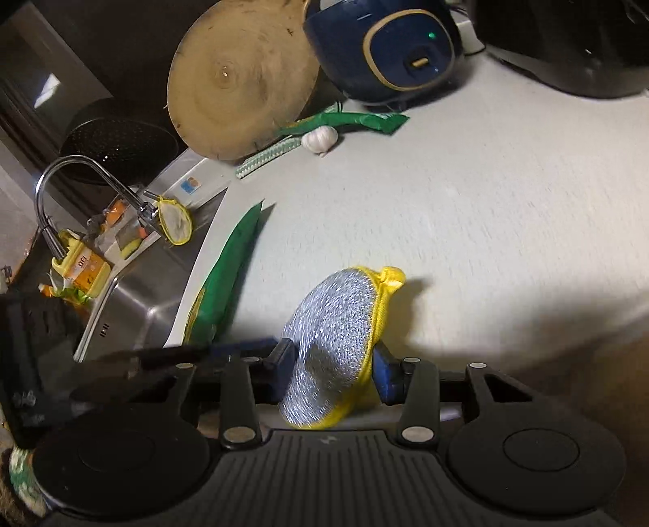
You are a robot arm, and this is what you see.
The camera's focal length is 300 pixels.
point (136, 288) distance from viewpoint:
0.868 m.
measured depth of point (394, 252):
0.237 m.
camera depth of point (285, 163):
0.481 m.
lens-to-point (92, 163) distance:
0.510 m.
depth of point (445, 367):
0.160 m.
point (254, 145) observed depth:
0.559 m.
3D distance between point (394, 252) and point (92, 163):
0.708 m.
